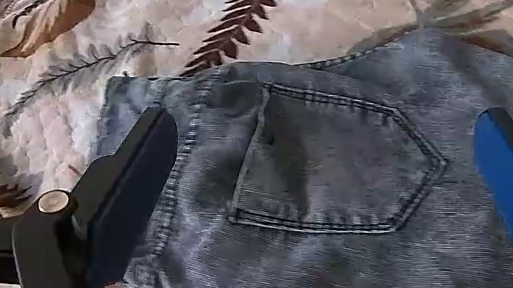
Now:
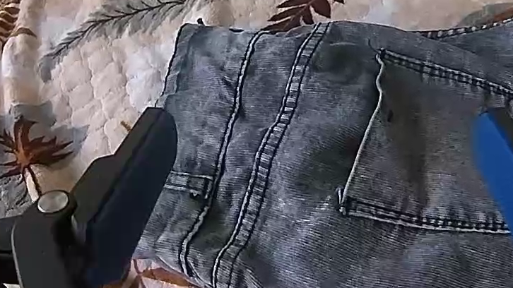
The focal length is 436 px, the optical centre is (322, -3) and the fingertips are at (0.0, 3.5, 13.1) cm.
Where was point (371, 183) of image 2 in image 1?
[255, 196]
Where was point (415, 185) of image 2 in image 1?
[295, 195]
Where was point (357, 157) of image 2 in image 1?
[241, 175]
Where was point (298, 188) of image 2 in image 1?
[198, 204]
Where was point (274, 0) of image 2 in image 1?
[190, 47]
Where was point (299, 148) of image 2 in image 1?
[196, 172]
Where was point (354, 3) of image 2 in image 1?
[257, 43]
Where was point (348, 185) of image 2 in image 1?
[236, 198]
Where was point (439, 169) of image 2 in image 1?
[316, 181]
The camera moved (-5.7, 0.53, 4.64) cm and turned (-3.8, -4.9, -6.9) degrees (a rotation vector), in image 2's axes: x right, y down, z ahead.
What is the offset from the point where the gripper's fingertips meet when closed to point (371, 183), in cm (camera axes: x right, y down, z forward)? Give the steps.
In image 1: (255, 196)
Lens distortion: too large to triangulate
Estimated depth ≈ 20.4 cm
Right of the camera ≈ 2.4 cm
Down from the camera ≈ 9.4 cm
From the fingertips = (right, down, depth) - fingertips = (2.4, 9.4, 20.4) - (0.0, 3.5, 13.1) = (2.4, 5.9, 7.3) cm
If I closed now, would that point be between the fingertips? no
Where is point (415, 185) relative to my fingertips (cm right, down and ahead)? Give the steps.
In image 1: (295, 195)
Lens distortion: too large to triangulate
Estimated depth ≈ 20.7 cm
Right of the camera ≈ 4.8 cm
Down from the camera ≈ 9.8 cm
From the fingertips = (right, down, depth) - fingertips = (4.8, 9.8, 20.7) - (0.0, 3.5, 13.1) = (4.8, 6.3, 7.6) cm
If I closed now, would that point be between the fingertips? no
